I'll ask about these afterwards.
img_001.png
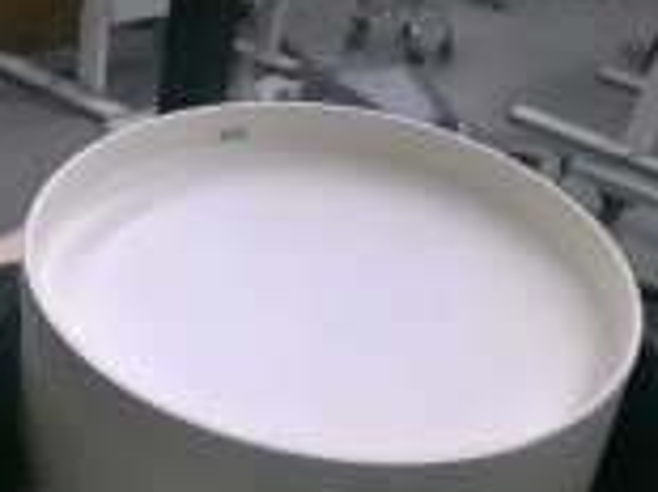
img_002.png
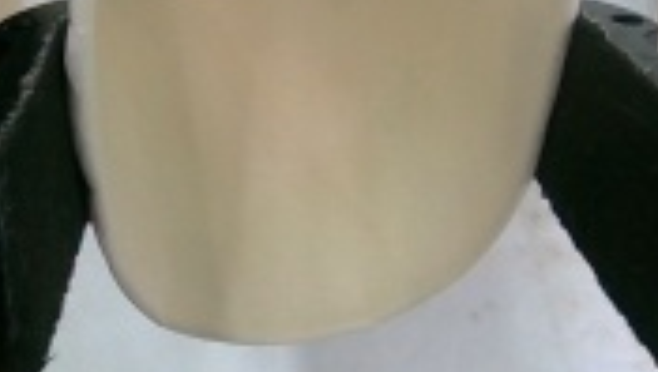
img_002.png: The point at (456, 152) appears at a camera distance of 122 millimetres.
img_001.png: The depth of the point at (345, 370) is 85 millimetres.
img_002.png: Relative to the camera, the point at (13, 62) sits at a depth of 83 millimetres.
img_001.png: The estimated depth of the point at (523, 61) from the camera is 3433 millimetres.
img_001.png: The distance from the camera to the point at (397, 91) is 2069 millimetres.
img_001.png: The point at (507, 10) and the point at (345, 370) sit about 4179 millimetres from each other.
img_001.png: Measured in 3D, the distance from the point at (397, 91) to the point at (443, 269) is 2002 millimetres.
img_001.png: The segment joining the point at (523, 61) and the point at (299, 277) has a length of 3466 millimetres.
